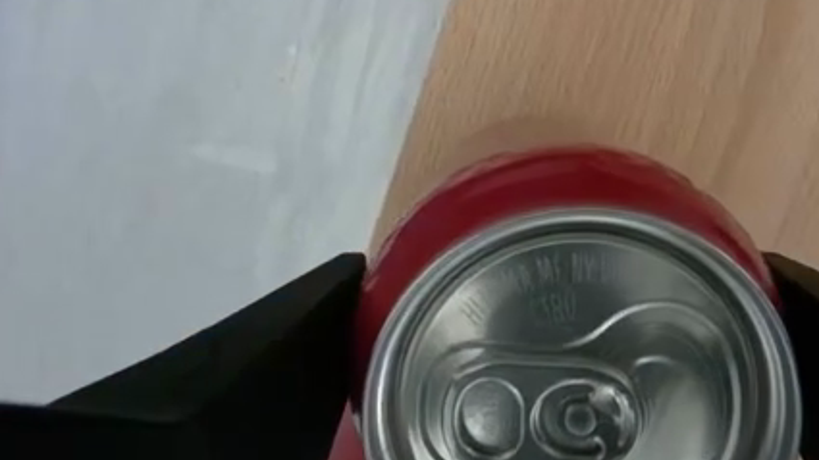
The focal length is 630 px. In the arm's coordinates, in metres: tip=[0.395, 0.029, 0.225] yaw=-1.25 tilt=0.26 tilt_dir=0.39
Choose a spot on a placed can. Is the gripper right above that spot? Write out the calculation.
Placed can: pixel (577, 357)
Where the gripper would land: (548, 278)
Error right in the picture ≈ 0.002 m
Error up in the picture ≈ -0.003 m
Picture right, in the arm's axes = (cos(yaw), sin(yaw)) = (cos(-1.25), sin(-1.25)) = (0.315, -0.949)
Picture up, in the arm's axes = (-sin(yaw), cos(yaw)) = (0.949, 0.315)
Move = error right × picture right + error up × picture up = 0.002 × (0.315, -0.949) + (-0.003) × (0.949, 0.315) = (-0.002, -0.003) m
New position = tip + move = (0.395, 0.029) + (-0.002, -0.003) = (0.393, 0.026) m
Length of the move = √((-0.002)² + (-0.003)²) = 0.004 m
Lined up (within 0.02 m)? 0.004 < 0.02, so yes
